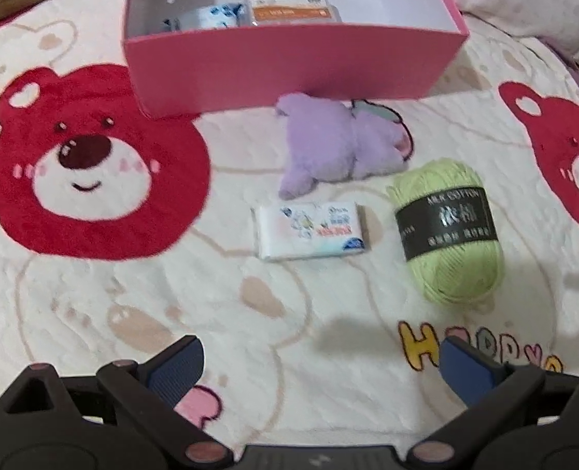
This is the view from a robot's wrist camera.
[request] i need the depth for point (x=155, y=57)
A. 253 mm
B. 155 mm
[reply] A.
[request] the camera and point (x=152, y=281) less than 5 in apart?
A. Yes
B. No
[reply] B.
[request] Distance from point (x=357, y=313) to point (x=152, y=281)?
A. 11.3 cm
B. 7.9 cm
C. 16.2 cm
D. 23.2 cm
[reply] C.
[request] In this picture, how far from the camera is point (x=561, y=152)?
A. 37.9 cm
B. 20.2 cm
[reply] A.
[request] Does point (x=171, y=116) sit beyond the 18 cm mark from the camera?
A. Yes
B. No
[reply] A.
